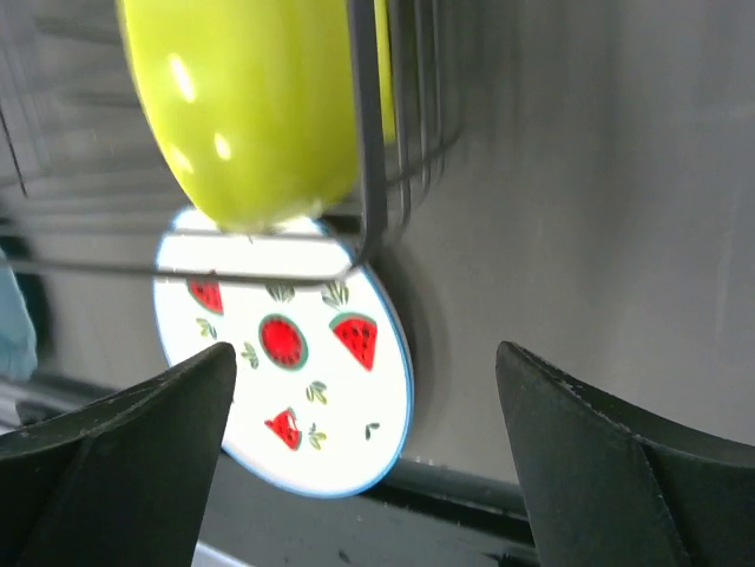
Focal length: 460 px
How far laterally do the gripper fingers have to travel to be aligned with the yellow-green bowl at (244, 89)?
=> 3.3 centimetres left
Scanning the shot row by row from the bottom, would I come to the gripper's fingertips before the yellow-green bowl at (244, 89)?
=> yes
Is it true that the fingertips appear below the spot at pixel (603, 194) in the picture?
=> yes
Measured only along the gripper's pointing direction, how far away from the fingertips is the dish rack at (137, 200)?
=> 18.6 centimetres
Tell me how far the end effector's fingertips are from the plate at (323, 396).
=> 15.3 centimetres
